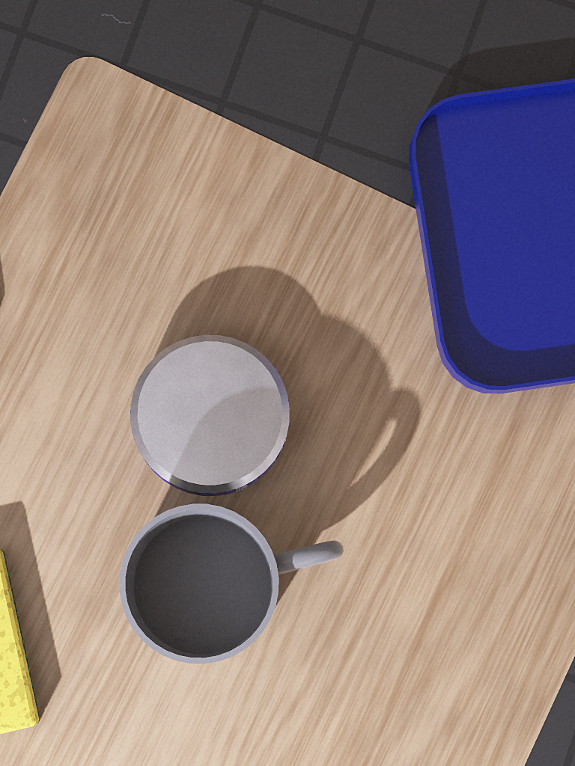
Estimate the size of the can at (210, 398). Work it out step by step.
Actual size ≈ 8.5 cm
Opposite edges: (210, 335), (210, 495)
Size in the image = 495 − 335 = 160 px
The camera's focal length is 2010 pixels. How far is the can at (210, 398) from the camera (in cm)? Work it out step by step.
Depth = focal length × actual size / size in the image = 2010 × 8.5 / 160 = 106.8 cm
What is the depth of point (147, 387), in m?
1.067
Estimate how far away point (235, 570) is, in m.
1.088
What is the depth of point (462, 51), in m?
1.129
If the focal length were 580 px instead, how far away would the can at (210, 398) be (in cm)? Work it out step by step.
Depth = focal length × actual size / size in the image = 580 × 8.5 / 160 = 30.8 cm
